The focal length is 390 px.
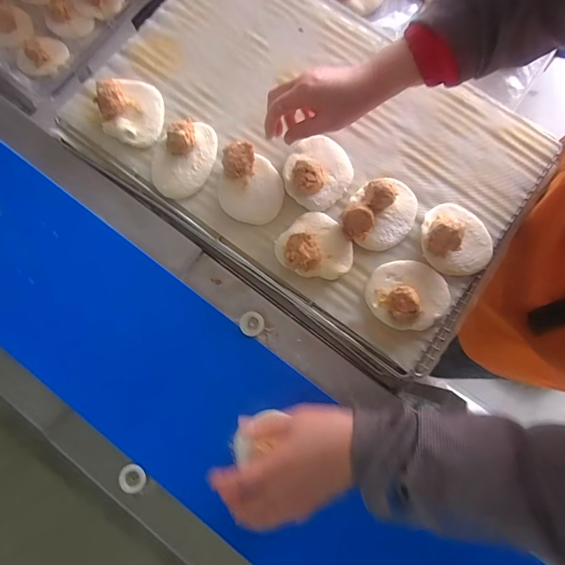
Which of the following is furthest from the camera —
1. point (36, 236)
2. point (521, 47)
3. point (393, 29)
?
point (393, 29)

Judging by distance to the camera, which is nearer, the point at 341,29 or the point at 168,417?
the point at 168,417

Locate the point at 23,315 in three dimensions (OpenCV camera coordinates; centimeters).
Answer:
(-33.1, 4.2, 50.9)

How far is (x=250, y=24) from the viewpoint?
57.8 cm

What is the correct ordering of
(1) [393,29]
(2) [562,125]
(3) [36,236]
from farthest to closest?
(2) [562,125] → (1) [393,29] → (3) [36,236]

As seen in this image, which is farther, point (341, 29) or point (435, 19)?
point (341, 29)

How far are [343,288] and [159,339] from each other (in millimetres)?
261

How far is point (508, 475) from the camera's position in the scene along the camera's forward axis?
28.2 cm

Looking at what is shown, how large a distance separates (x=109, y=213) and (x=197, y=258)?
134 millimetres

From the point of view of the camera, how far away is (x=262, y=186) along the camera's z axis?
1.680ft

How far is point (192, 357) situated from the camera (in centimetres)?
53.9

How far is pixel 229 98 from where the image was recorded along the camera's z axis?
0.56 metres

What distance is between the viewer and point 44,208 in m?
0.53

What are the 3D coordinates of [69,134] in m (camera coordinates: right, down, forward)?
(-0.299, -0.209, 0.549)

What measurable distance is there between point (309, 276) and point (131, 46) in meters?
0.44

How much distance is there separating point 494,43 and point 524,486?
1.308 feet

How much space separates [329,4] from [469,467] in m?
0.65

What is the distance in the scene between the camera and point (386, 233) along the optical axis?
495 mm

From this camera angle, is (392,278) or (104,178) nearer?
(392,278)

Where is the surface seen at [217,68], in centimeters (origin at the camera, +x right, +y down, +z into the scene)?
(-9.6, -31.8, 56.8)

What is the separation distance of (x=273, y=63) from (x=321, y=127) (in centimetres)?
18.8

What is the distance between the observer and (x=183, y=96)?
0.55 metres

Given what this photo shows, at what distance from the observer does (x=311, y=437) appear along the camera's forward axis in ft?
1.14
